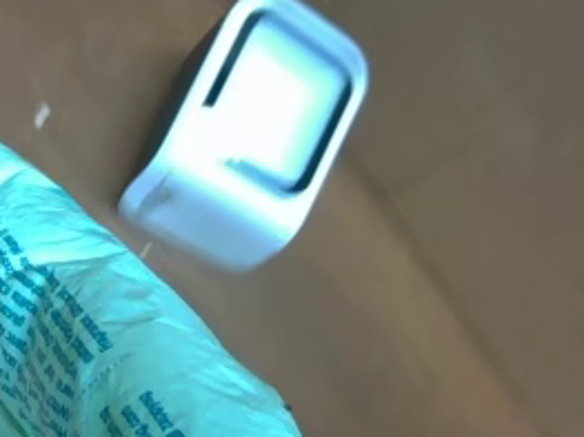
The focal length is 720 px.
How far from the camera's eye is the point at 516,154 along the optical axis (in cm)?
44.0

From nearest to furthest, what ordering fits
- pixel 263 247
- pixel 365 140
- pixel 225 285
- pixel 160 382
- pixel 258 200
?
pixel 160 382 < pixel 258 200 < pixel 263 247 < pixel 225 285 < pixel 365 140

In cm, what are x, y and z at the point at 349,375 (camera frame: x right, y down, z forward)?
(3.4, 9.7, 44.9)

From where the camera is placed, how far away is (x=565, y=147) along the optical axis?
1.387 ft

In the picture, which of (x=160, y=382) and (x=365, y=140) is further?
(x=365, y=140)

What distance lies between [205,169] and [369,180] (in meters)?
0.17

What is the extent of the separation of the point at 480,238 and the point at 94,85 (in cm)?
25.7

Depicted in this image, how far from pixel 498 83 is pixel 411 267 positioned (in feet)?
0.45

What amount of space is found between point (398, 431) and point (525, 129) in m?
0.19

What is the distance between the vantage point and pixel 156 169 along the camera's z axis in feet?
1.17

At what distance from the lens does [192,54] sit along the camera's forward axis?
42.6 cm

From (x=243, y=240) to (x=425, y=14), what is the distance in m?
0.16

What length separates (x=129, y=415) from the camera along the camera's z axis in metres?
0.08

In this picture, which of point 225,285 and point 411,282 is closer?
point 225,285

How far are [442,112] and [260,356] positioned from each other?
179 mm

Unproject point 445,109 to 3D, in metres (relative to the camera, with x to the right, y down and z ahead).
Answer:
(0.087, -0.062, 0.450)

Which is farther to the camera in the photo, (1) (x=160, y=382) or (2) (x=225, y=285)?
(2) (x=225, y=285)

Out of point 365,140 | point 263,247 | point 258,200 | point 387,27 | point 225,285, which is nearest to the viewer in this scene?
point 258,200

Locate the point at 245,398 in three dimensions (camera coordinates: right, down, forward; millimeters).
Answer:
(-5, 21, 81)

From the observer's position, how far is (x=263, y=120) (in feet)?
1.24

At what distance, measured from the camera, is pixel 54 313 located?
91 millimetres

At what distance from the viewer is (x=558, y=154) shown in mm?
426

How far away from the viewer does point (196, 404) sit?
7.7cm
